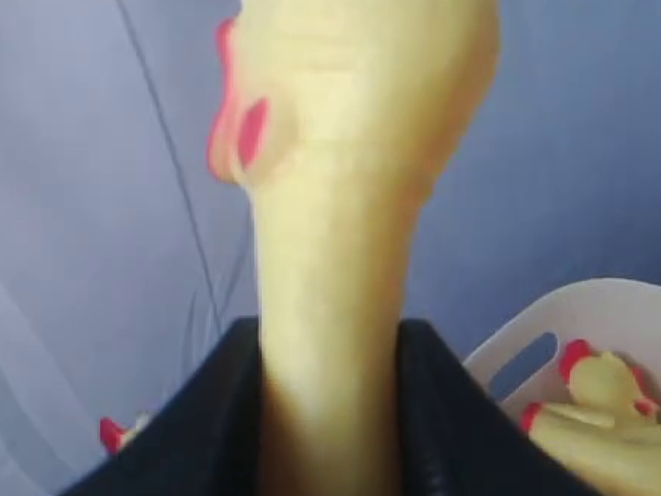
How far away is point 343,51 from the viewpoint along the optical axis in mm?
101

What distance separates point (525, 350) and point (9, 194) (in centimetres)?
40.2

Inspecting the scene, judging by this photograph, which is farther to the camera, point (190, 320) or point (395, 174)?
point (190, 320)

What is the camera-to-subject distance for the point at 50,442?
1.871ft

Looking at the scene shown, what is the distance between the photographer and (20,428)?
554mm

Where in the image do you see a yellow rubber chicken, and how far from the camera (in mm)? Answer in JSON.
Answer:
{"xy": [364, 44], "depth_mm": 100}

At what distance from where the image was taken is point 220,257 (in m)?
0.607

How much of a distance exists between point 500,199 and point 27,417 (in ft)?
1.562

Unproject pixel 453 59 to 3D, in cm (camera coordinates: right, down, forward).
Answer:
(1.7, -2.6, 10.1)

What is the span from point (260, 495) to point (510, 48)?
0.671 metres

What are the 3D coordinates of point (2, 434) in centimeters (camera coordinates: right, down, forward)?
(-23.6, 13.2, 54.8)

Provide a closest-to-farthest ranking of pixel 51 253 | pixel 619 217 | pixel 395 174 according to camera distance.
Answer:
1. pixel 395 174
2. pixel 51 253
3. pixel 619 217

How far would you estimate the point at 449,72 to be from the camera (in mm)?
101

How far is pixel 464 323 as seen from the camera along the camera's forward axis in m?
0.779

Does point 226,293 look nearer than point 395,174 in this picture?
No

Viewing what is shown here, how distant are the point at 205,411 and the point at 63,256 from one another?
18.98 inches

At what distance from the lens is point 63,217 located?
528 millimetres

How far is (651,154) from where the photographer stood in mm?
868
